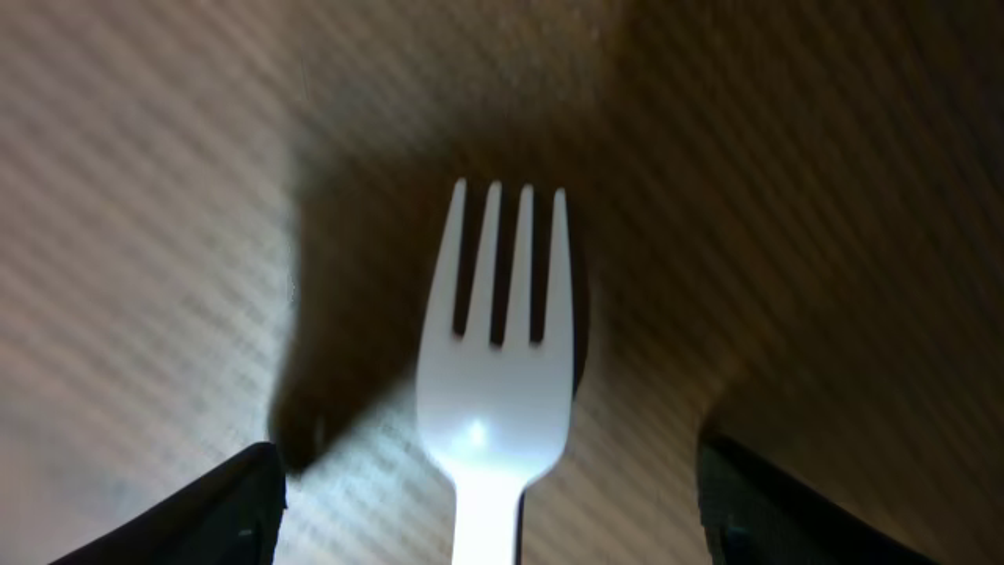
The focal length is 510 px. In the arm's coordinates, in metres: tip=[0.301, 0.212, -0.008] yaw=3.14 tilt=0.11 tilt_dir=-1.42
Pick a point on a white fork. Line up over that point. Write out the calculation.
White fork: at (493, 397)
Going straight down, the gripper lands at: (501, 463)
Error right in the image ~ -0.001 m
Error up in the image ~ 0.018 m
Image right, in the arm's axes = (cos(yaw), sin(yaw)) = (cos(3.14), sin(3.14)) = (-1.000, 0.002)
Image up, in the arm's axes = (-sin(yaw), cos(yaw)) = (-0.002, -1.000)
Move = error right * image right + error up * image up = -0.001 * (-1.000, 0.002) + 0.018 * (-0.002, -1.000) = (0.001, -0.018) m
Goal = tip + move = (0.301, 0.212) + (0.001, -0.018) = (0.302, 0.194) m
Distance to move = sqrt(0.001**2 + (-0.018)**2) = 0.018 m
Already lined up (within 0.02 m)? 0.018 < 0.02, so yes
